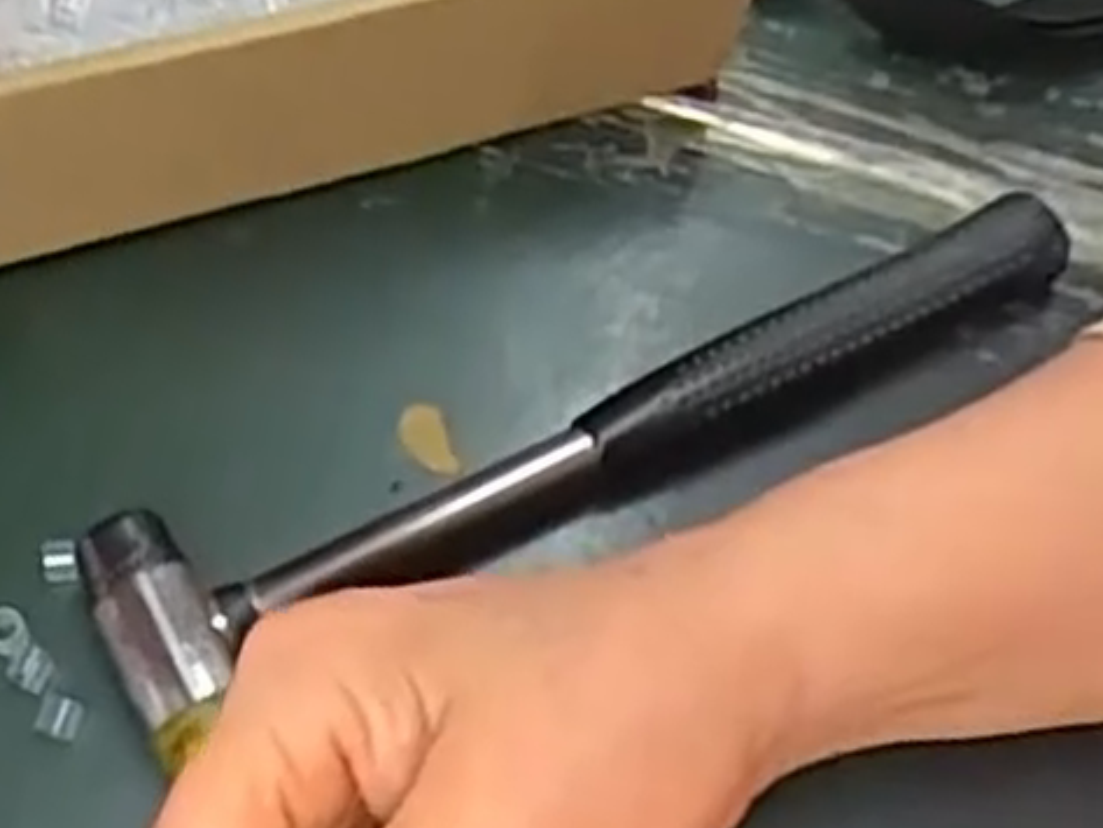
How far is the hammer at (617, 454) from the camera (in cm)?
36.7
